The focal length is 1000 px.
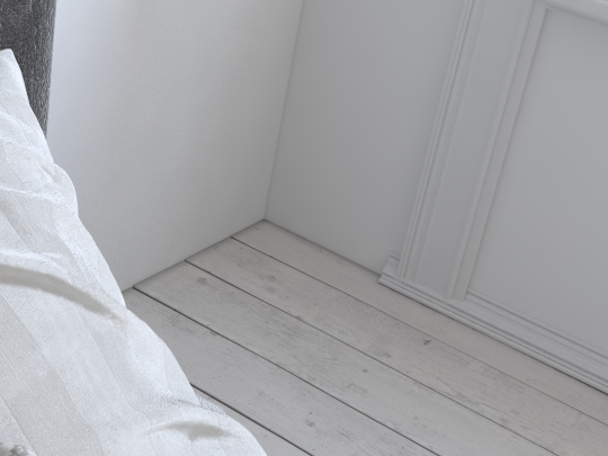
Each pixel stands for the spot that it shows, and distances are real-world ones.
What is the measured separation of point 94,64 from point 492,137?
2.80ft

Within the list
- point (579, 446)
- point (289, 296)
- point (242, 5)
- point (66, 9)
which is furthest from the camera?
point (289, 296)

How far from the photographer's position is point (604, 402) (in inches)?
83.9

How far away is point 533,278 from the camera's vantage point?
2214 millimetres

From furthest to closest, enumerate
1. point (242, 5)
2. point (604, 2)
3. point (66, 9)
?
1. point (242, 5)
2. point (604, 2)
3. point (66, 9)

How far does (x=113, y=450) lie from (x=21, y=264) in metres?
0.16

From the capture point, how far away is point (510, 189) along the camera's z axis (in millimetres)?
2176

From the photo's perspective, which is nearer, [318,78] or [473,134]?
[473,134]

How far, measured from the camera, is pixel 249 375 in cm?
201

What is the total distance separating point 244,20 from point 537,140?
683 mm

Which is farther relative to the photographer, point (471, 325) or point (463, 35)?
point (471, 325)

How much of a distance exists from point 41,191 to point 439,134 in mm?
1468

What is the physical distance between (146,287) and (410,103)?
715mm

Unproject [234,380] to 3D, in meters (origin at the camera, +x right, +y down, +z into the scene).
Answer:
(-0.13, 0.30, 1.99)

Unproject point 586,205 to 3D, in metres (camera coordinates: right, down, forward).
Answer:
(0.60, -0.05, 2.09)

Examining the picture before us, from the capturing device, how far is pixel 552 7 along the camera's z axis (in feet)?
6.41

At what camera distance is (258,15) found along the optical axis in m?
2.19

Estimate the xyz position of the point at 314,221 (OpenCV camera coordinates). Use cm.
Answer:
(3, -2, 251)

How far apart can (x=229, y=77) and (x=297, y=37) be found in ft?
0.84

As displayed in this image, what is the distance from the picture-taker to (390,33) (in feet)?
7.29

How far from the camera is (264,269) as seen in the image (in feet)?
7.78

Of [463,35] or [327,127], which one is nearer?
[463,35]

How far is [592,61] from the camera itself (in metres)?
1.98
